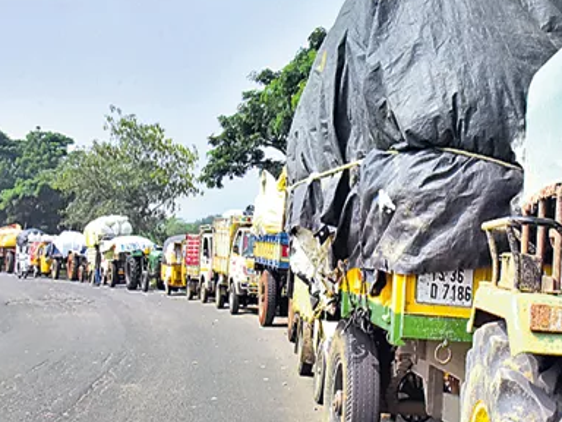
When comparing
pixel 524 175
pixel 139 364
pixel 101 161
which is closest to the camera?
pixel 524 175

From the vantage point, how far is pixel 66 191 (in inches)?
1998

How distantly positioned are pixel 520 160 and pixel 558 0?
137 centimetres

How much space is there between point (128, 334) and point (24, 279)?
27.9 m

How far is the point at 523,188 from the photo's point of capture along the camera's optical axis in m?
4.47

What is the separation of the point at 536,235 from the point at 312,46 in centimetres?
2273

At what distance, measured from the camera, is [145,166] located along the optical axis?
47.1 metres

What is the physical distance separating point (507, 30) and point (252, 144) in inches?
1026

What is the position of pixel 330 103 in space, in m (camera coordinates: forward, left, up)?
(6.51, -0.37, 0.82)

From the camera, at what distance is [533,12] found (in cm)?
541

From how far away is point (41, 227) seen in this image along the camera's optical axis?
6866 cm

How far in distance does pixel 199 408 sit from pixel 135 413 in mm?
686

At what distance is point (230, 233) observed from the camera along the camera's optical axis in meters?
22.0

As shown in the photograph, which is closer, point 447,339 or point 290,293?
point 447,339

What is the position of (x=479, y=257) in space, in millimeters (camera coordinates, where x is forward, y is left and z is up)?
(4881, -1141, -266)

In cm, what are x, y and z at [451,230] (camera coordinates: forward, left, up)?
(482, -97, -11)

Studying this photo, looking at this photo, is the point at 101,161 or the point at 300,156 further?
the point at 101,161

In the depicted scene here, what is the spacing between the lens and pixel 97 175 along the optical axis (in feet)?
156

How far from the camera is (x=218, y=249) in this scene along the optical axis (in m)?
24.0

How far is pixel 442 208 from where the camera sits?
4.80 m

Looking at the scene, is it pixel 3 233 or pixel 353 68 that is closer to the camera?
pixel 353 68

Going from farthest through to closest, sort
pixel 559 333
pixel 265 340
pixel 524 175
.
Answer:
pixel 265 340 → pixel 524 175 → pixel 559 333

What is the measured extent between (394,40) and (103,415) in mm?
5279
